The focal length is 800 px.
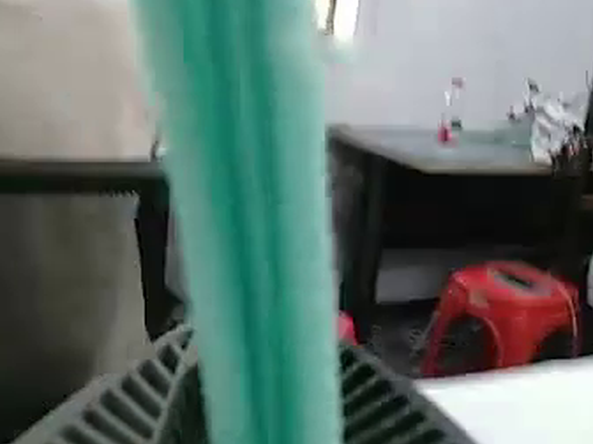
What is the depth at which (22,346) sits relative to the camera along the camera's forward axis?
2.541 ft

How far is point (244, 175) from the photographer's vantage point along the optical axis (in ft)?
0.26

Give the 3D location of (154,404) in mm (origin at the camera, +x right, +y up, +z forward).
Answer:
(-19, -24, 106)

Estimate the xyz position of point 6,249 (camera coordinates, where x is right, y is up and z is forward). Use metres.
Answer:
(-0.265, -0.025, 0.722)

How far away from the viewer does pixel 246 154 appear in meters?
0.08

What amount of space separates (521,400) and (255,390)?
631mm

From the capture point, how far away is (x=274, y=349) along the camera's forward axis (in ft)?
0.28

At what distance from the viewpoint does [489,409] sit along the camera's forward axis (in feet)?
2.17

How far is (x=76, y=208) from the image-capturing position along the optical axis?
0.74 meters

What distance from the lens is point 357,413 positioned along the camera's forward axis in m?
0.11

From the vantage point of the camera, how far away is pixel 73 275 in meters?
0.77

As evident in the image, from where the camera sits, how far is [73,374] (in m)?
0.81

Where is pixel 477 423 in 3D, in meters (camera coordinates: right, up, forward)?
(0.141, -0.157, 0.639)

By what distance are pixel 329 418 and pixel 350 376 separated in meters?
0.02

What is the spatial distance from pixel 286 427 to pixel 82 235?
0.70 m
